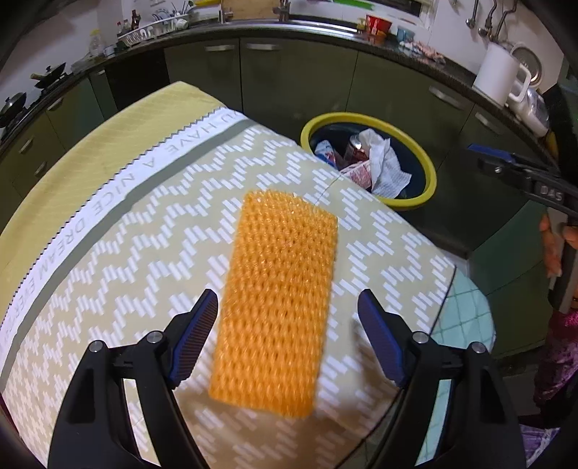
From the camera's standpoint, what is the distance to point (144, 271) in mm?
147

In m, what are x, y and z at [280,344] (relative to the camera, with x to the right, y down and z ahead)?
(-0.004, 0.057, 0.109)

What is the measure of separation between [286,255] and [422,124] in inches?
28.74

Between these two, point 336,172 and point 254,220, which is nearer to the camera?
point 254,220

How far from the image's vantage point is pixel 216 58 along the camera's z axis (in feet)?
2.006

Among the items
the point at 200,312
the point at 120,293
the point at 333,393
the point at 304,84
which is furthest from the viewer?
the point at 304,84

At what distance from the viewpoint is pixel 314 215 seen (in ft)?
0.501

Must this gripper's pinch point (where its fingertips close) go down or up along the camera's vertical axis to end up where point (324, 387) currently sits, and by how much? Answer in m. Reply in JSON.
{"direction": "down", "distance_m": 0.060}

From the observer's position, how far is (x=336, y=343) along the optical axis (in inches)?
5.14

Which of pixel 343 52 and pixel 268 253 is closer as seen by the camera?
pixel 268 253

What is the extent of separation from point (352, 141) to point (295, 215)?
11.66 inches

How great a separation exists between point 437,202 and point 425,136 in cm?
32.8

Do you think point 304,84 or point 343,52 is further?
point 304,84

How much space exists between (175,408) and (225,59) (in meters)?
0.932

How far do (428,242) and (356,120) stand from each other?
0.308 metres

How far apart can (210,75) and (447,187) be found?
41.59 inches

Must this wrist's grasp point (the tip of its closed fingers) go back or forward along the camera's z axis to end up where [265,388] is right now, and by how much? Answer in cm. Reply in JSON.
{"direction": "back", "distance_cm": 3.4}

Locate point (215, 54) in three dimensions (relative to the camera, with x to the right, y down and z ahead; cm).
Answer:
(-27.2, -69.4, 59.5)

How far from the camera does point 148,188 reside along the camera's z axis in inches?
7.41

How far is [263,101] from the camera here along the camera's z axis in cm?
73.6

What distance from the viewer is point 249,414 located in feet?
0.341

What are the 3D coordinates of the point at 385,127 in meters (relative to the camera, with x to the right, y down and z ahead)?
(0.192, -0.214, 0.365)

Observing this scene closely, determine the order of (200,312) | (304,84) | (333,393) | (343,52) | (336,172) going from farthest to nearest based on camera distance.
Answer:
(304,84), (343,52), (336,172), (333,393), (200,312)

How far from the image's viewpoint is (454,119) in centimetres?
48.4

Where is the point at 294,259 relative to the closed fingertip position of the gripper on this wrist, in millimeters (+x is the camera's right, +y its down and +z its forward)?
(5, -21, 2)

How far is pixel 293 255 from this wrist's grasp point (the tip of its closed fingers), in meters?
0.024

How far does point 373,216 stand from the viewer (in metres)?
0.184
